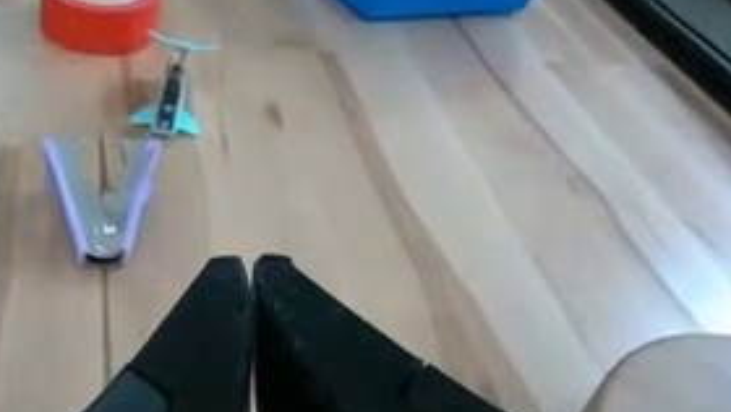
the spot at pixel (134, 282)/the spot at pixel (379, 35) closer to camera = the spot at pixel (134, 282)
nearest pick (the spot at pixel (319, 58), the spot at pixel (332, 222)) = the spot at pixel (332, 222)
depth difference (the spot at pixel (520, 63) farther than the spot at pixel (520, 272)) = 16 cm
